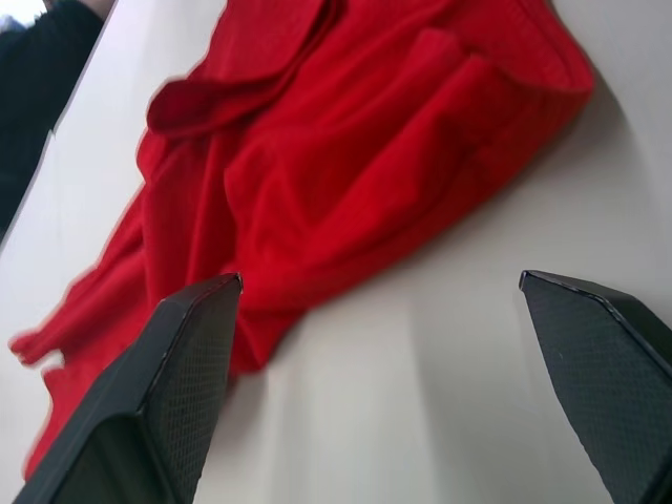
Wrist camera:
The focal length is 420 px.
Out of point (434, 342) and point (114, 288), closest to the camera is point (434, 342).
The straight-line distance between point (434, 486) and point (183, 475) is 2.9in.
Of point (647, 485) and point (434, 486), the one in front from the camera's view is point (647, 485).
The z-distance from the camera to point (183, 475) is 2.5in.
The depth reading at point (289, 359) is 6.4in.
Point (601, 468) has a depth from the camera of 2.9in.
